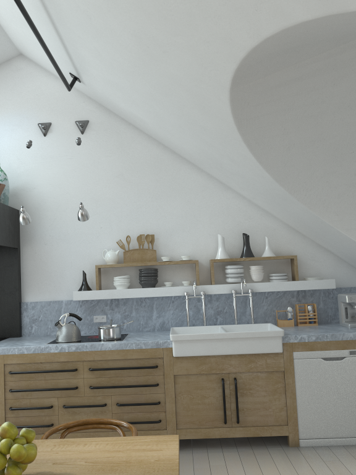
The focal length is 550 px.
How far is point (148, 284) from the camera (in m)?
5.788
